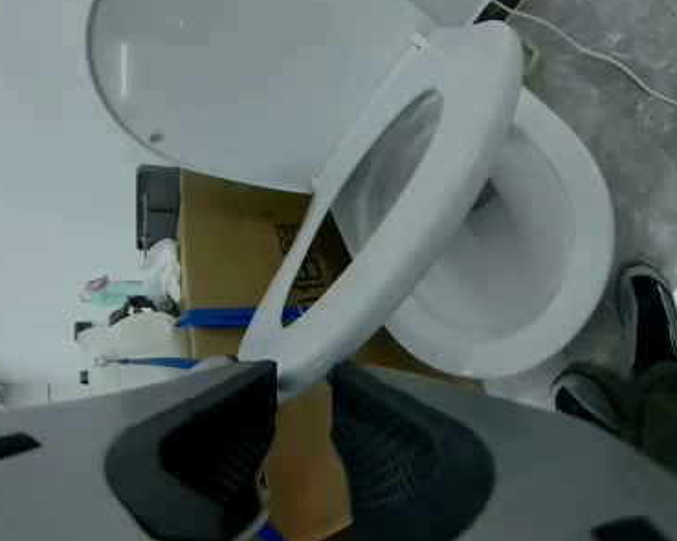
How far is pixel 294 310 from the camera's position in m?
0.448

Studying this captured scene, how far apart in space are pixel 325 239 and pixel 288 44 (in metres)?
0.420

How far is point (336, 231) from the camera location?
667 millimetres

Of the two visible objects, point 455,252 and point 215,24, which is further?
point 455,252

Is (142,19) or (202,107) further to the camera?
(202,107)

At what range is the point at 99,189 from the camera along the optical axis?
0.587m

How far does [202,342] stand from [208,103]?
1.123 ft

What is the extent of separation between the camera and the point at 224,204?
52.4cm

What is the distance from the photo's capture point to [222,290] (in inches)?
17.19

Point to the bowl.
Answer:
(545, 248)

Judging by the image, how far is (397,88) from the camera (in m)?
0.339

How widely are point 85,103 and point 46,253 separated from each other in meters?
0.692

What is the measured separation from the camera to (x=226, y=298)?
435mm

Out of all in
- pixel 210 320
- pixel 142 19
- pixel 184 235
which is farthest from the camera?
pixel 184 235

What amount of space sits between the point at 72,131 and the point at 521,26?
1140mm

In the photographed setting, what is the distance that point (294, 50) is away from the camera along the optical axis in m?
0.277

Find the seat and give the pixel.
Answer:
(417, 211)

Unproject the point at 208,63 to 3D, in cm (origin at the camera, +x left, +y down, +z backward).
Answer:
(15.8, -25.4, -26.0)

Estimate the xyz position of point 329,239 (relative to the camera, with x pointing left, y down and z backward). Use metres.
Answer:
(0.021, -0.072, -0.643)
